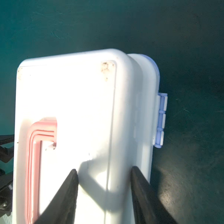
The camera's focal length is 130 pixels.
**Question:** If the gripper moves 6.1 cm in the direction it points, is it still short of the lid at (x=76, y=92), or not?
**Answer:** no

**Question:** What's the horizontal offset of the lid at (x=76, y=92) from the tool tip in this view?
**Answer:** 1.7 cm left

